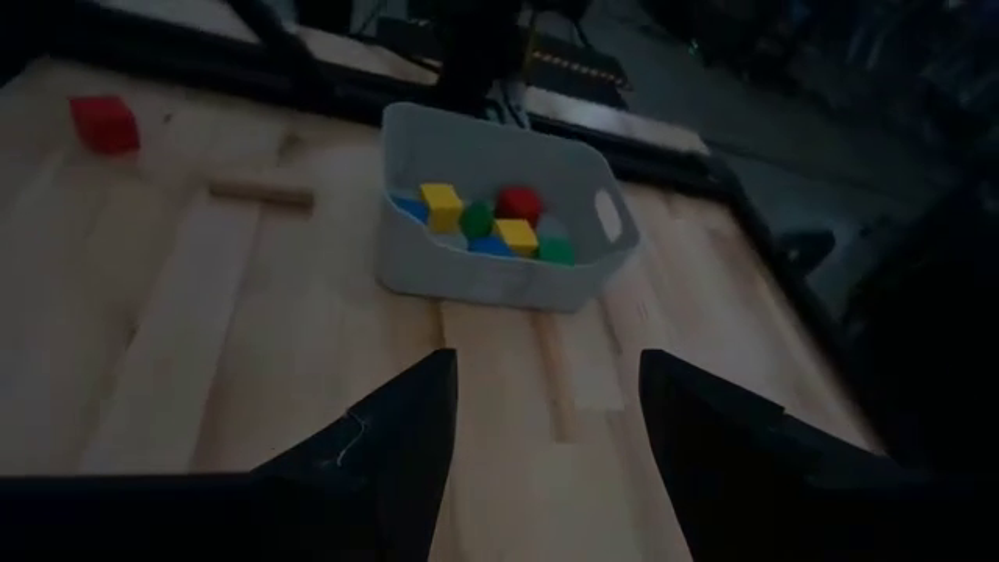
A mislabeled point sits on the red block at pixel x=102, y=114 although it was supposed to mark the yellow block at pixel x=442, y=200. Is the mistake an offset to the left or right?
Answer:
Left.
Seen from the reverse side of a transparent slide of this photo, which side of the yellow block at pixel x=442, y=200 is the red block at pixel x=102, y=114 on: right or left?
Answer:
Right.
